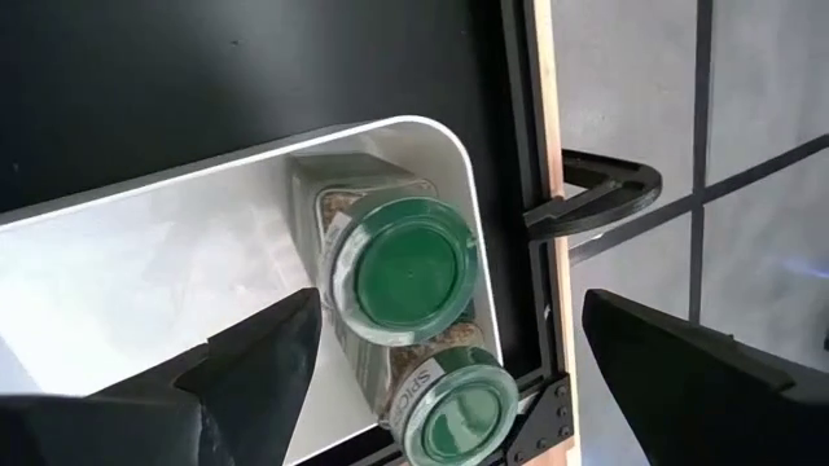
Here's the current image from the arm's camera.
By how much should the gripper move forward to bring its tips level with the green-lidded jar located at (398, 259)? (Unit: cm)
0.9 centimetres along the approach axis.
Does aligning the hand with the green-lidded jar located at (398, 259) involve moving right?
No.
